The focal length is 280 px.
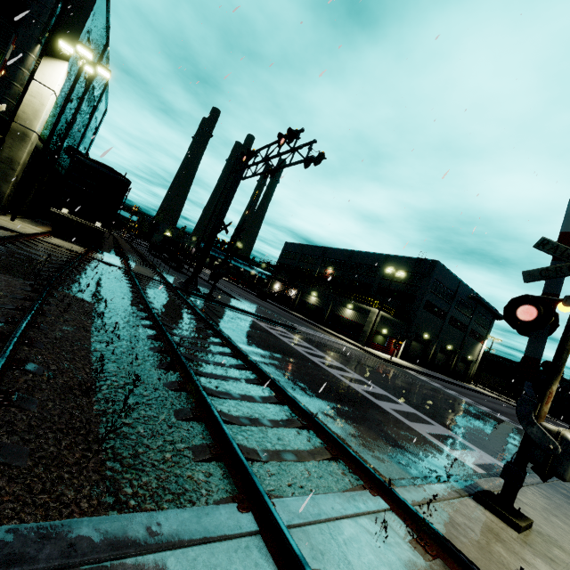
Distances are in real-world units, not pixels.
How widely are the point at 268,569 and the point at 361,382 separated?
11424mm

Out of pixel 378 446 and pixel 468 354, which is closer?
pixel 378 446

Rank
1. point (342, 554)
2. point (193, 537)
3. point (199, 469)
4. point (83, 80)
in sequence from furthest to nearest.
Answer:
point (83, 80) > point (199, 469) > point (342, 554) > point (193, 537)

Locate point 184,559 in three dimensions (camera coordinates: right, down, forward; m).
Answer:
(-0.72, 1.97, 2.04)

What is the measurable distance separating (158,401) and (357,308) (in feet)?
118

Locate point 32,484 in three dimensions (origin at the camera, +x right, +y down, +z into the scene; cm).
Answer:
(-196, 154, 221)

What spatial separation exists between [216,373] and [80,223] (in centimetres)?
1582

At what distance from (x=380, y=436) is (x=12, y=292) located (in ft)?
29.2

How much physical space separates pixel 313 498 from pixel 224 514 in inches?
46.6

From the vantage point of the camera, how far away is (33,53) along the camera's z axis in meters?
14.2

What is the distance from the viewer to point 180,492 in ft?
8.85

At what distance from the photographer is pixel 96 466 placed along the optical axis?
270 cm

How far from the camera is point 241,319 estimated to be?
16.8 meters

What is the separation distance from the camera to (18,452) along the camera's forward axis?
238 centimetres

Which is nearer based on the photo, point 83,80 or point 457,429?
point 457,429

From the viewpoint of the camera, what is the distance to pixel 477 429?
13320mm

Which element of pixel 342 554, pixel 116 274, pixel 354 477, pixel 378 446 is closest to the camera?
pixel 342 554

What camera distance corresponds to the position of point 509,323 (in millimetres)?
5555

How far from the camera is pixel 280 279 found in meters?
67.7

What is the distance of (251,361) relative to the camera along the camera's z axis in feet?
23.9

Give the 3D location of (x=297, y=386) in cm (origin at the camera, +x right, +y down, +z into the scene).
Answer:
(38, 295, 830)

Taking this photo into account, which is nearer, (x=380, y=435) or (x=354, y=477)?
(x=354, y=477)

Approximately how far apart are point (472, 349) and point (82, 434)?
61.4 metres
